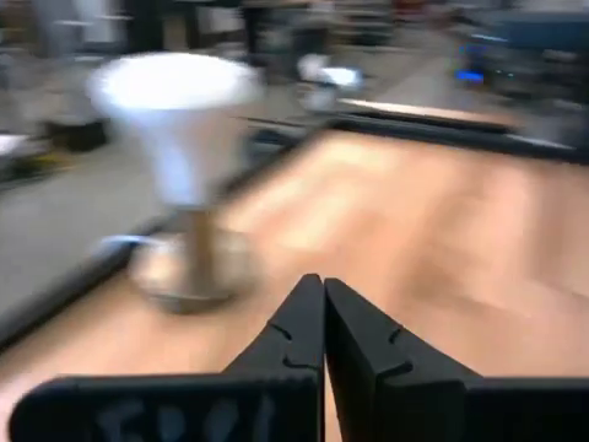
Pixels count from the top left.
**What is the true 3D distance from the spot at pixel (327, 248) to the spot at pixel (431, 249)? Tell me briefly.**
Close to 9.6cm.

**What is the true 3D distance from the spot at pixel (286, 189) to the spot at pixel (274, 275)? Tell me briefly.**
Close to 16.2cm.

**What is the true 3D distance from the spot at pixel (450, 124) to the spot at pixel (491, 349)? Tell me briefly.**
Close to 42.5cm.

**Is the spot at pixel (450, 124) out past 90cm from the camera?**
No

